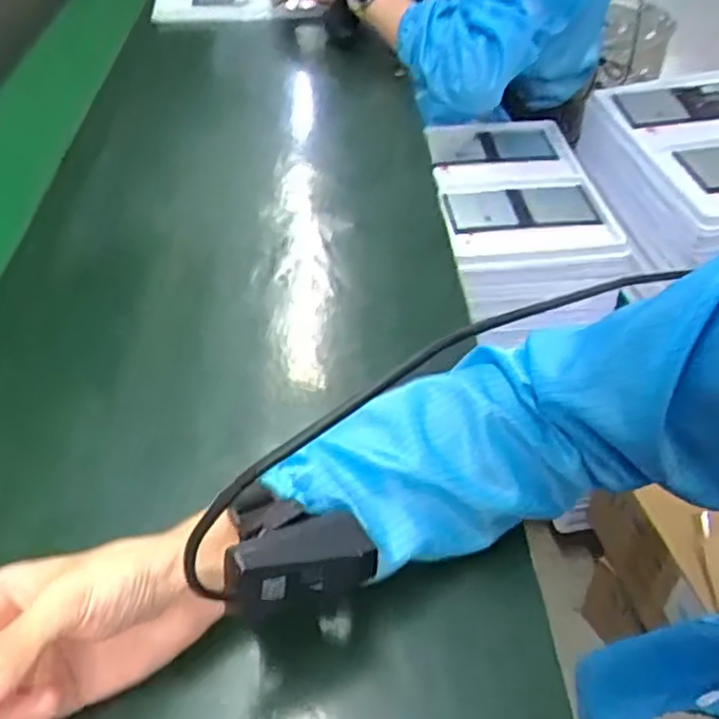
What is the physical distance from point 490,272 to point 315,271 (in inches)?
9.96

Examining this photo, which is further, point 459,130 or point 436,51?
point 459,130

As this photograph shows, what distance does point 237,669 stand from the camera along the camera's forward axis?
38.3 cm

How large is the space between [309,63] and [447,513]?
0.867 meters

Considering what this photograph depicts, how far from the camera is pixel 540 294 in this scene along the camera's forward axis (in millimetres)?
820

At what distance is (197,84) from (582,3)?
0.583m

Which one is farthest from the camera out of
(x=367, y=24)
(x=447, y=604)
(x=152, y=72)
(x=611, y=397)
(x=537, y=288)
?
(x=152, y=72)

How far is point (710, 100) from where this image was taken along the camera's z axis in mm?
951

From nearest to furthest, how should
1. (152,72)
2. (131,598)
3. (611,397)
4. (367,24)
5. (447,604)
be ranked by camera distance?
1. (131,598)
2. (611,397)
3. (447,604)
4. (367,24)
5. (152,72)

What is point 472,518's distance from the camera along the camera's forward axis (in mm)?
392

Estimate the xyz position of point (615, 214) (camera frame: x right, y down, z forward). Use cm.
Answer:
(30.4, -17.3, 84.9)

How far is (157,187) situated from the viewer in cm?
118.1

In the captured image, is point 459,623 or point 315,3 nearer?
point 459,623

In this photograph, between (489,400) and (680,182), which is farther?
(680,182)

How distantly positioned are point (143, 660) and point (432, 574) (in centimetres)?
16.5

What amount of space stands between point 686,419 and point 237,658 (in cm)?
26.5

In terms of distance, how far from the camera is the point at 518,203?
87.1cm

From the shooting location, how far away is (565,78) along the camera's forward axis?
1.119 metres

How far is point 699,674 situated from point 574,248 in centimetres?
43.8

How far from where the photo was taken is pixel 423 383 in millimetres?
430

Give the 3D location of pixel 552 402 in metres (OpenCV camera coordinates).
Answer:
(0.103, 0.023, 0.381)

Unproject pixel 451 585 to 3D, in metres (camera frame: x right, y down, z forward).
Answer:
(0.053, 0.130, 0.412)

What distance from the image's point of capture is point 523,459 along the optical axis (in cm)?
40.1
